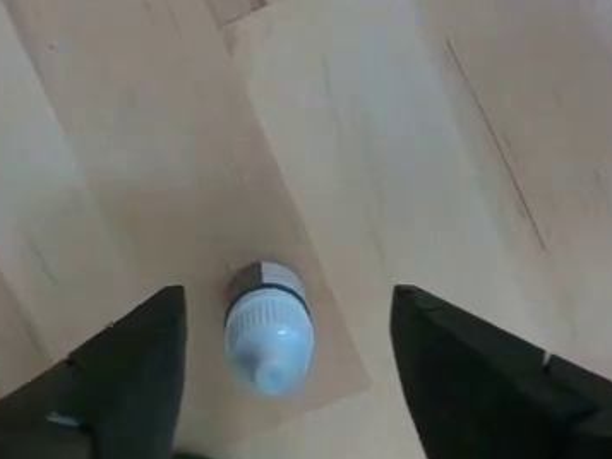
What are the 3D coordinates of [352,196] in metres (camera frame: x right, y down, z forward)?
(0.011, -0.008, 0.139)

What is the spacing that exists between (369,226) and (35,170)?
0.083 m

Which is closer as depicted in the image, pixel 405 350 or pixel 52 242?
pixel 405 350

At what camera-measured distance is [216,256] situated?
5.43 inches

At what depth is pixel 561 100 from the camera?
0.461ft

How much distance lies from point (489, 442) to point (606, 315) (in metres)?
0.086

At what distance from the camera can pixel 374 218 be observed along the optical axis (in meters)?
0.140

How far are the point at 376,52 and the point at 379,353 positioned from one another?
7.5 cm

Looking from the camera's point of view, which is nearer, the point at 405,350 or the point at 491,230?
the point at 405,350

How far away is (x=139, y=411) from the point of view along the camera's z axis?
0.070 m

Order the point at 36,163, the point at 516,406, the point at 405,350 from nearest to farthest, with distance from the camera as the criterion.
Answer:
the point at 516,406
the point at 405,350
the point at 36,163

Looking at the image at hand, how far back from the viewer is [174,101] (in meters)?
0.131

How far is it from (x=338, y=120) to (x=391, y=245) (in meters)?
0.034

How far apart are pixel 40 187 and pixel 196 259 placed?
0.042 m

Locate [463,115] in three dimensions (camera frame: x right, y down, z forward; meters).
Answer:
(0.038, -0.028, 0.139)

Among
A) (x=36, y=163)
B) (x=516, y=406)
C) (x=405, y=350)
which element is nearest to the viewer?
(x=516, y=406)

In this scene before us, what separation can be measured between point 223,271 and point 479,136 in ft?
0.231

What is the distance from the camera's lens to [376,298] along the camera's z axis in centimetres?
14.3

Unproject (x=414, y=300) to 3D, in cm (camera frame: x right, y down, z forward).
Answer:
(1.9, 1.3, 10.5)

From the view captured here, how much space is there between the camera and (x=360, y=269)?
0.142 metres

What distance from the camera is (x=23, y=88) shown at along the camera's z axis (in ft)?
0.418

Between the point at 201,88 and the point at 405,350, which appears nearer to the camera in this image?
the point at 405,350

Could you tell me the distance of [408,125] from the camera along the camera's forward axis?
0.452 ft
